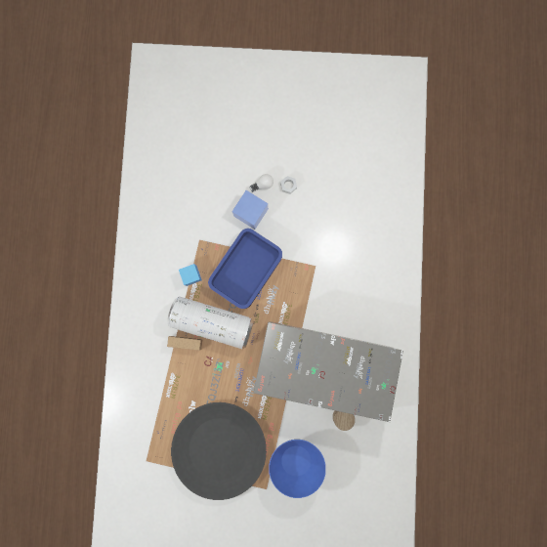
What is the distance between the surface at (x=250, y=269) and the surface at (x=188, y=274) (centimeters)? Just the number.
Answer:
10.6
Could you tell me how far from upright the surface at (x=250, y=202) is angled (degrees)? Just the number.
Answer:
90
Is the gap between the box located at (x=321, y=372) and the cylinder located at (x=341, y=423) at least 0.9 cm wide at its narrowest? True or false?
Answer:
false
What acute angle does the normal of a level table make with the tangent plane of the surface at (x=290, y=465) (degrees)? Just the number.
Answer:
90
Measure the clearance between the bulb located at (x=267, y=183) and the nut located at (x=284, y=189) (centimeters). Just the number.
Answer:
1.2
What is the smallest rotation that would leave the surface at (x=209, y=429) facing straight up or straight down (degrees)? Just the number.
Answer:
0
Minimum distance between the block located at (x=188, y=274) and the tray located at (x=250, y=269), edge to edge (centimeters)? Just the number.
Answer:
1.5
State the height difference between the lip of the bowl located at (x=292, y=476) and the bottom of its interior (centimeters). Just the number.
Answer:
4.0
